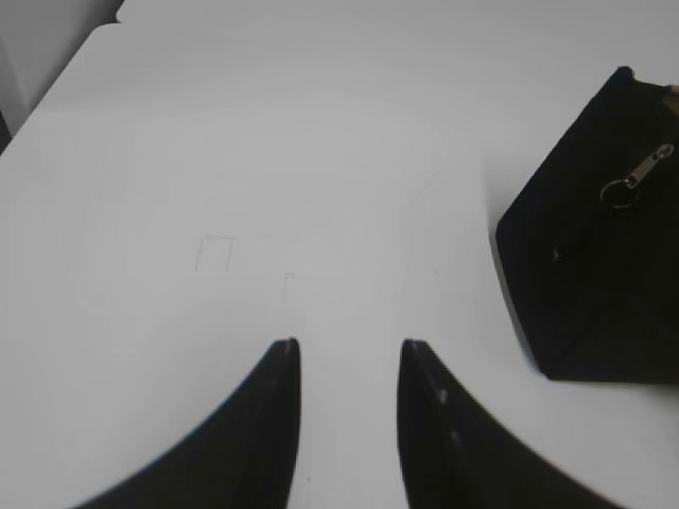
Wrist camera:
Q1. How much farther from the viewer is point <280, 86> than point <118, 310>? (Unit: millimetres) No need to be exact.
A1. In this image, point <280, 86> is behind point <118, 310> by roughly 218 mm.

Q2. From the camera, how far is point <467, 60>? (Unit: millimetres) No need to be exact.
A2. The z-distance from the camera to point <467, 60> is 681 mm.

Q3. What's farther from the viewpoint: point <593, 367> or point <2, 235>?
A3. Comparing how far point <593, 367> and point <2, 235> are from the camera, the farther is point <2, 235>.

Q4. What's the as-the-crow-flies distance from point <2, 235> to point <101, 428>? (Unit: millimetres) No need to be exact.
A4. Measured in 3D, the distance from point <2, 235> to point <101, 428> is 198 mm.

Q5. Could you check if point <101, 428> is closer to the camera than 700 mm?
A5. Yes.

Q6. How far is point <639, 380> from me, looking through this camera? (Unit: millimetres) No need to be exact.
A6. The distance between the camera and point <639, 380> comes out to 366 mm.

